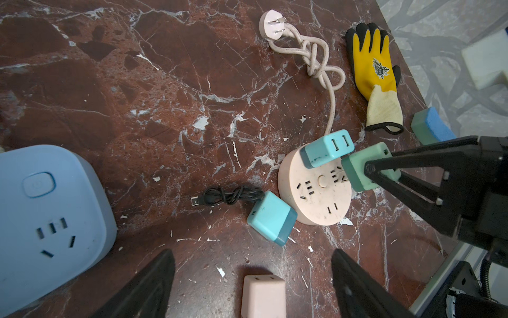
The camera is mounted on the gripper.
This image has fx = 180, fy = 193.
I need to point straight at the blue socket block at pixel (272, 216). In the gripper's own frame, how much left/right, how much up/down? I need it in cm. 2.2 cm to the right and 5.4 cm down
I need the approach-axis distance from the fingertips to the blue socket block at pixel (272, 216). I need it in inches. 3.3 in
